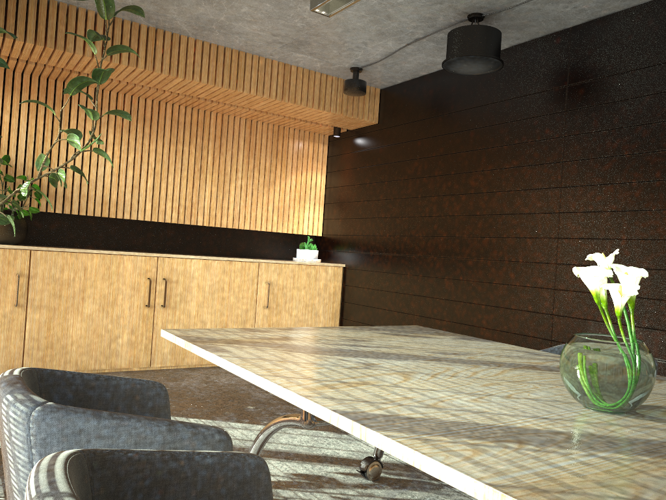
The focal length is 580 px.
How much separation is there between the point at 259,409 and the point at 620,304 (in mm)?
3717

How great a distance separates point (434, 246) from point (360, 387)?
437cm

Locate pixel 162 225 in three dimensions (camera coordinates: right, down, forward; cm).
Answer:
(-210, -30, 711)

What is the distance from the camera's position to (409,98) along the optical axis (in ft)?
22.1

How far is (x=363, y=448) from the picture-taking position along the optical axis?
13.7 feet

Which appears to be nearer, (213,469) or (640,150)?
(213,469)

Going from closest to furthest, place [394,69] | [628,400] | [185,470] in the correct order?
[185,470]
[628,400]
[394,69]

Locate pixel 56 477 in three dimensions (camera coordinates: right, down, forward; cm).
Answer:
(-51, 42, 106)

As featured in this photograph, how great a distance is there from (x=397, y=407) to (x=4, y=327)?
4.99 metres

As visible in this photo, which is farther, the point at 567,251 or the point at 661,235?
the point at 567,251

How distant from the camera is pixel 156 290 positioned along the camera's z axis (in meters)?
6.28

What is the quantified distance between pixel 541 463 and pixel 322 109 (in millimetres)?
5850

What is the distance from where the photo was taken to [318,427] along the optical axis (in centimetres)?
462

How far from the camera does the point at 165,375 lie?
6058 millimetres

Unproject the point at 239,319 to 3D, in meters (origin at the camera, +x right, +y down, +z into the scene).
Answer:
(-1.11, 0.82, 6.83)

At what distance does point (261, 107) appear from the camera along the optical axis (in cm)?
681

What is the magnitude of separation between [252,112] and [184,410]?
3.81 metres

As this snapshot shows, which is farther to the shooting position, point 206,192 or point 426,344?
point 206,192

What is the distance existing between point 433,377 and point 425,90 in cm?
487

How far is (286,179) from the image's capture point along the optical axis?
25.6 ft

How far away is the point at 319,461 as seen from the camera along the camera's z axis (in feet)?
12.6

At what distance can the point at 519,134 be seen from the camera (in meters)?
5.38

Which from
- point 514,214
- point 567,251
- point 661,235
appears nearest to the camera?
point 661,235
